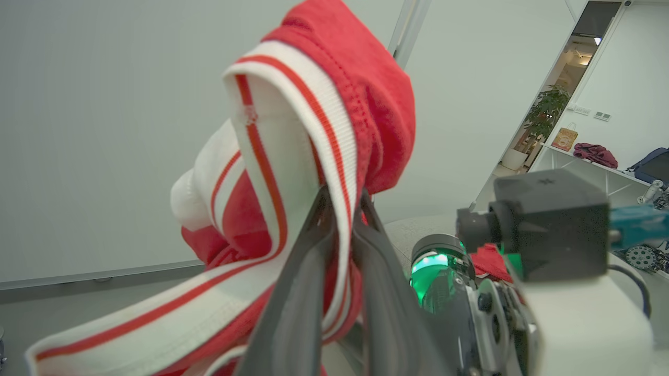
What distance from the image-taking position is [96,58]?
38.3cm

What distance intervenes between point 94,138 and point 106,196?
4.75 inches

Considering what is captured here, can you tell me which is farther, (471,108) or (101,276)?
(471,108)

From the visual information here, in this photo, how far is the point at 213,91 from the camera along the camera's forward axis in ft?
1.640

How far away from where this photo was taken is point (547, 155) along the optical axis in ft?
11.456

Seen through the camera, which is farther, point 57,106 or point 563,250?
point 57,106

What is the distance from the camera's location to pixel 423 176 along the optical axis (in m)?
1.063

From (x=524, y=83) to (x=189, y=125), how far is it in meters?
1.354

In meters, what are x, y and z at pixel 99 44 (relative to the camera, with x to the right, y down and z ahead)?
(-0.366, -0.212, 0.377)

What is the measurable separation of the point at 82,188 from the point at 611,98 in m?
4.633

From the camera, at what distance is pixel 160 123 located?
1.565 ft

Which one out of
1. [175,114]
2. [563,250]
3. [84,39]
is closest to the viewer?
[563,250]

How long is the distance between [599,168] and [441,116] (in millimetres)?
3540

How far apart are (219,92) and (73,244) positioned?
42.9cm

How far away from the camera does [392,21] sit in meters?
0.646

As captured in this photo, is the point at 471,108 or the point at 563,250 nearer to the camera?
the point at 563,250

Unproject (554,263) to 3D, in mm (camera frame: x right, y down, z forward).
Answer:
(72, 28, 80)

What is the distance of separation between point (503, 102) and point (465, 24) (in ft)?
1.647

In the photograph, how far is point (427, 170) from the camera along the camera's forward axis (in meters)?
1.056

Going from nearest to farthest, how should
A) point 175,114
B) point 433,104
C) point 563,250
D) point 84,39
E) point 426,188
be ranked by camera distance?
point 563,250
point 84,39
point 175,114
point 433,104
point 426,188

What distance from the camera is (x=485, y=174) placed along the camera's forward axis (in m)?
1.365

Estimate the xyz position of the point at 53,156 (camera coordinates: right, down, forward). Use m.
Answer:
(-0.481, -0.040, 0.411)

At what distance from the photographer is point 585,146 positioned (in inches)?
120.11
